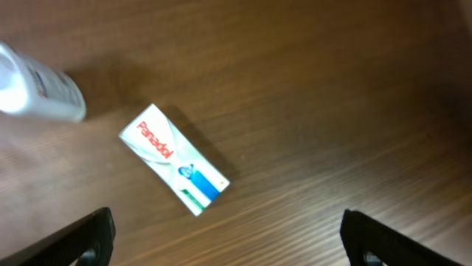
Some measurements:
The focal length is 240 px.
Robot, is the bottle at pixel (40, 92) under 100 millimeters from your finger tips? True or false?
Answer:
false
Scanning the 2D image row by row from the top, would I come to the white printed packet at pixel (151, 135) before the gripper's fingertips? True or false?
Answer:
True.
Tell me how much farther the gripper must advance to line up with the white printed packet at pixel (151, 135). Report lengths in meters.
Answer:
0.154 meters or so.
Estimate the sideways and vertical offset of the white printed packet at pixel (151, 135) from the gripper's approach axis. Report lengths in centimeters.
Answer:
It's 8.7 centimeters left and 3.6 centimeters down in the gripper's frame.
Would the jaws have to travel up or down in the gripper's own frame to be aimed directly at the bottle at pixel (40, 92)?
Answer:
In gripper coordinates, pointing straight at the bottle at pixel (40, 92) requires the gripper to move up.
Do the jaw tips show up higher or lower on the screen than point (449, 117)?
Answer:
The jaw tips are lower in the picture.
